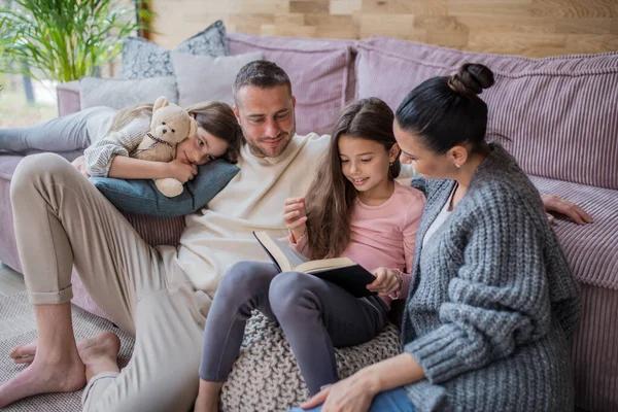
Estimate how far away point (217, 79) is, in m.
2.508
